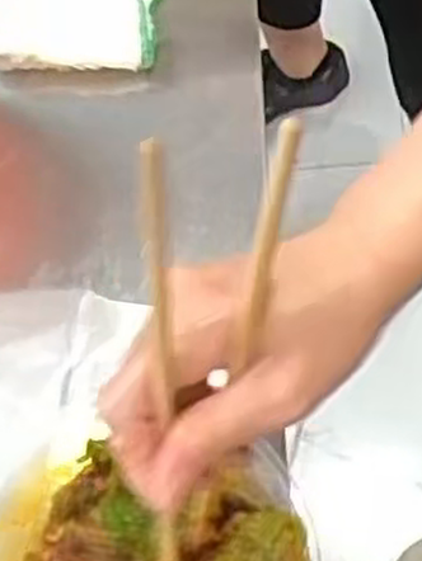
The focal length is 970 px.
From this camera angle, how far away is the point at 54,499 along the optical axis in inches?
17.78

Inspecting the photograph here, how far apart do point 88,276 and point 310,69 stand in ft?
3.201

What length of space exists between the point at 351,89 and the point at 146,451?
121.9cm

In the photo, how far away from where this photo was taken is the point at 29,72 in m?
0.601

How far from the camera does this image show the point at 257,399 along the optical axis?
0.354 metres

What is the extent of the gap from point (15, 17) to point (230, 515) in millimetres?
335

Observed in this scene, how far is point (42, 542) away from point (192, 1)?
0.554 metres

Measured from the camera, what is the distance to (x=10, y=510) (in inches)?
17.51

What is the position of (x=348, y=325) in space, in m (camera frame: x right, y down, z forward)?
(0.051, 0.016, 0.360)

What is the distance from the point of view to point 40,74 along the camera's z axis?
23.60 inches

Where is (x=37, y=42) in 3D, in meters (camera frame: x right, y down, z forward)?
(-0.106, -0.145, 0.587)

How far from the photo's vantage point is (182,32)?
87.3 centimetres

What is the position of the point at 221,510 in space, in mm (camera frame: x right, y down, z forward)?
(5, 97, 428)

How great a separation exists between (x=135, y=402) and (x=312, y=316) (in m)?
0.069

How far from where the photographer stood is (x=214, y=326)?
0.345 meters

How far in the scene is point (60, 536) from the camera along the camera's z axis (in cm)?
45.6

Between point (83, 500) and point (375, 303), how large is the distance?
0.559 ft

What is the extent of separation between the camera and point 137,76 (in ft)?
1.955
